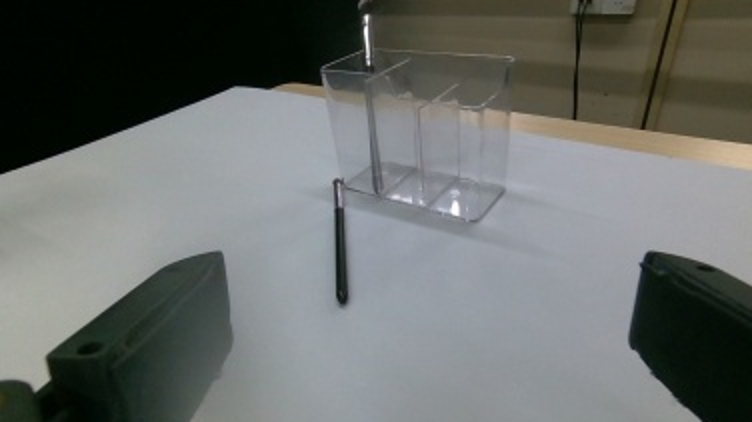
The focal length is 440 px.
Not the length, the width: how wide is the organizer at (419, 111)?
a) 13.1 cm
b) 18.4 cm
a)
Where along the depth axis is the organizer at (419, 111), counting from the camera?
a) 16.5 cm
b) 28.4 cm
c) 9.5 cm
b)
